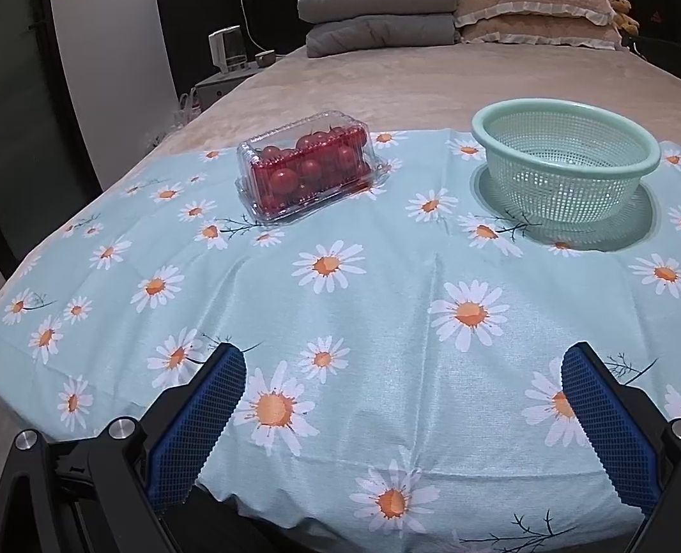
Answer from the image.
> Compare the depth of the bed at (466, 89) and the point at (553, 324); which is closer to the camera?
the point at (553, 324)
> In three-dimensional space, how far apart are the bed at (466, 89) and the point at (664, 34) (centimeters)? A rough figure will do.
163 cm
> distance camera the point at (479, 224)
In centimeters, please. A rough figure will do.
35 cm
> I need to know which of the point at (208, 18) and the point at (667, 81) is farther from the camera.
the point at (208, 18)
> What distance separates the point at (494, 43) from the camera (centimeters)? A rough figure will do.
124 cm
> is the point at (286, 106) nearer to camera compared to the point at (664, 34)
yes
